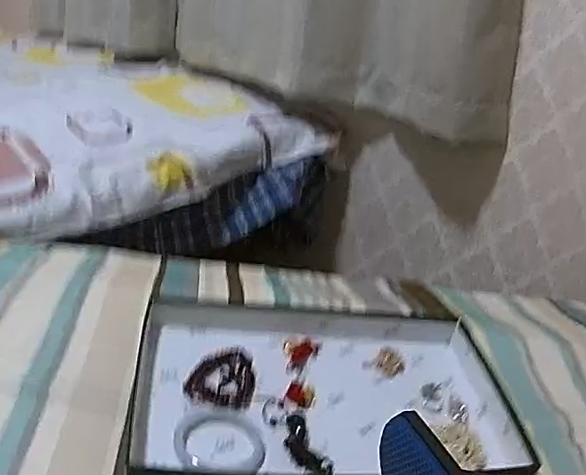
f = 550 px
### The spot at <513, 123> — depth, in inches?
39.7 inches

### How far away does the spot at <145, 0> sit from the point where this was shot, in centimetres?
135.4 centimetres

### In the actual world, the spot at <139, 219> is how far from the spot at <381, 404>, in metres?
0.570 metres

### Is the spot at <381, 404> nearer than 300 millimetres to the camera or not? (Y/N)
N

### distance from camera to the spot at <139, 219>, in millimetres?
900 millimetres

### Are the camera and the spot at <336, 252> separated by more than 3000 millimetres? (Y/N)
N

